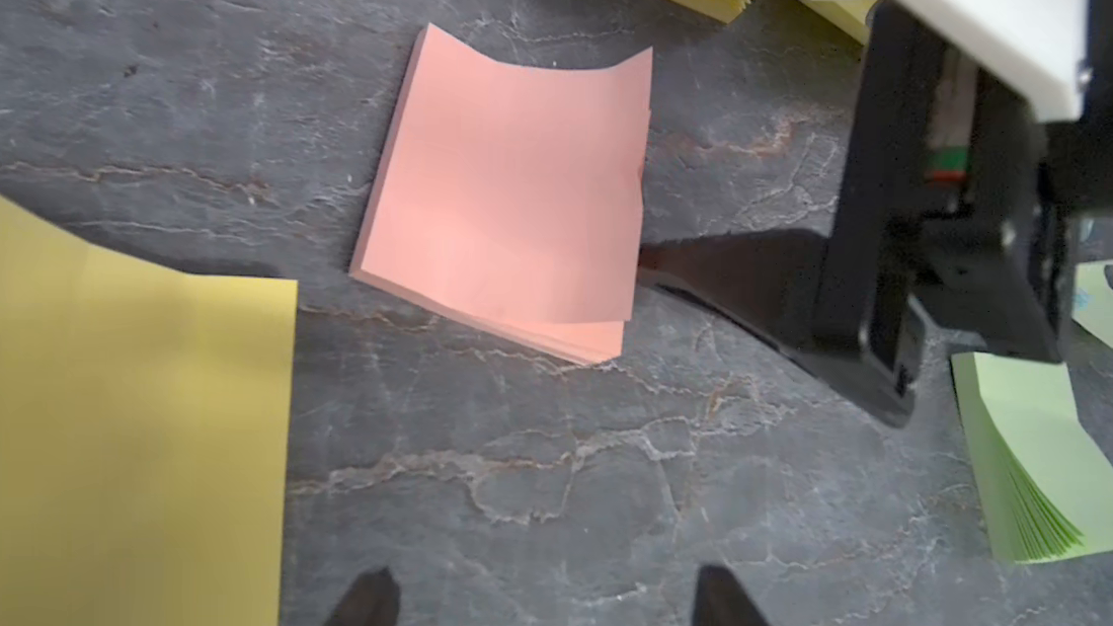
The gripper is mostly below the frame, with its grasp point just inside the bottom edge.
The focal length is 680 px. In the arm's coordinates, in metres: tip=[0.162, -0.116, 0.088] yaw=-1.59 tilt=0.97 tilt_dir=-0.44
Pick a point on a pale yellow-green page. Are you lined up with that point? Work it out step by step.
Pale yellow-green page: at (85, 591)
Going straight down, the gripper lands at: (356, 571)
Gap right in the image ≈ -0.054 m
Gap up in the image ≈ 0.000 m
Image right, in the arm's axes = (cos(yaw), sin(yaw)) = (cos(-1.59), sin(-1.59)) = (-0.019, -1.000)
Image up, in the arm's axes = (-sin(yaw), cos(yaw)) = (1.000, -0.019)
Move = gap right * image right + gap up * image up = -0.054 * (-0.019, -1.000) + 0.000 * (1.000, -0.019) = (0.001, 0.054) m
Goal = tip + move = (0.162, -0.116) + (0.001, 0.054) = (0.163, -0.062) m
Distance to move = sqrt(0.001^2 + 0.054^2) = 0.054 m
Lined up (within 0.02 m)? 0.054 >= 0.02, so no
